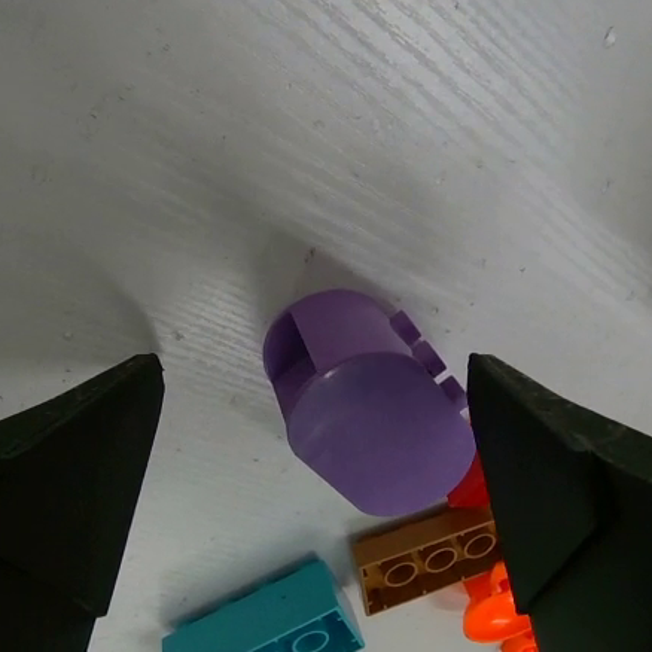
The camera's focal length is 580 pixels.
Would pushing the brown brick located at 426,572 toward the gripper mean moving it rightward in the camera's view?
No.
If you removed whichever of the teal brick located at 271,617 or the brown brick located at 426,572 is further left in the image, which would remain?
The brown brick.
